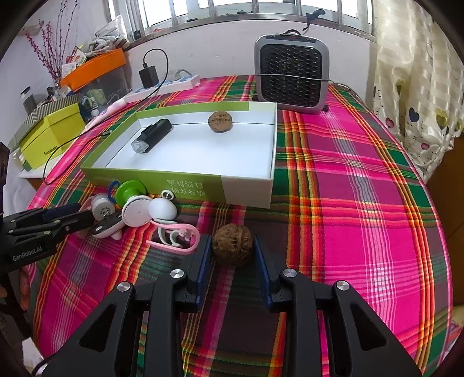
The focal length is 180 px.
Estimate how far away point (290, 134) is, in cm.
21.6
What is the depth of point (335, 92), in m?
0.343
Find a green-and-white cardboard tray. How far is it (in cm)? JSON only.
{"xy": [197, 162], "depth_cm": 19.6}
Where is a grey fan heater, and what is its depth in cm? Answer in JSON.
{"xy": [290, 60], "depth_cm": 19.2}
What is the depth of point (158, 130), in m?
0.229
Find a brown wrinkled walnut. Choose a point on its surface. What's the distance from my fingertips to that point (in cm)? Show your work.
Where the fingertips would meet: pixel (232, 243), depth ~ 12.9 cm
Brown wrinkled walnut: pixel (232, 242), depth ~ 10.7 cm
Forward = object depth - fingertip depth = 10.7 - 12.9 = -2.2 cm
Right of the fingertips ~ 0.0 cm
Down from the fingertips ~ -0.7 cm
Distance = sqrt(forward**2 + right**2 + down**2) = sqrt((-2.2)**2 + 0.0**2 + (-0.7)**2) = 2.3 cm
